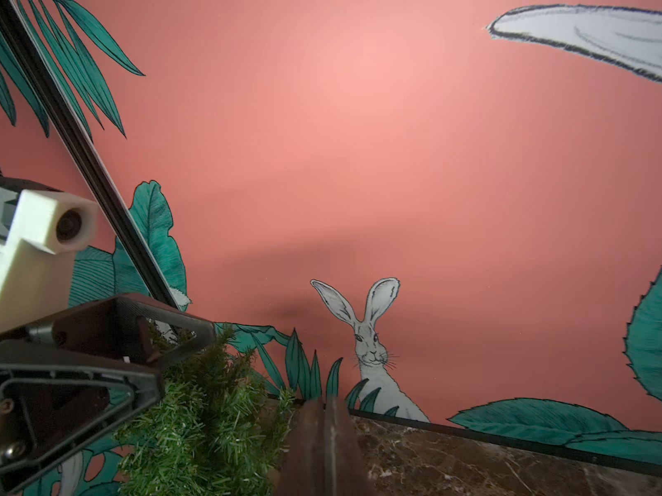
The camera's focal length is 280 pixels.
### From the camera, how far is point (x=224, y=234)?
57.2 centimetres.

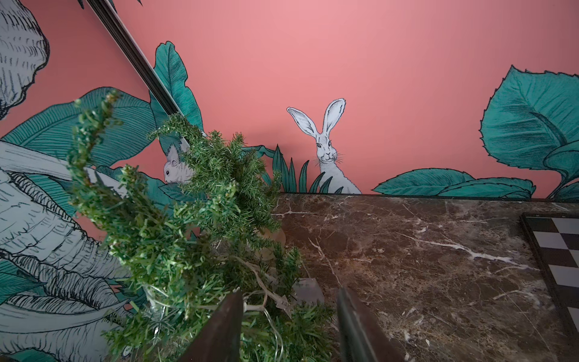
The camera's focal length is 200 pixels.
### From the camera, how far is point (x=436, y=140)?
47.8 centimetres.

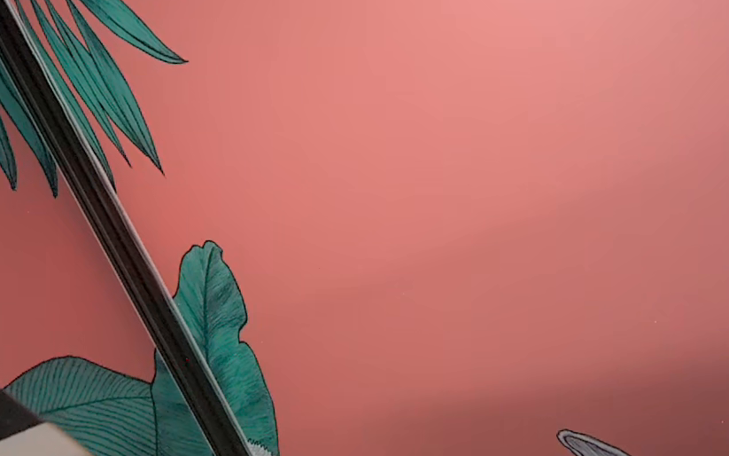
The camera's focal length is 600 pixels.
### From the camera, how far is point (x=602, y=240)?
40.7 centimetres.

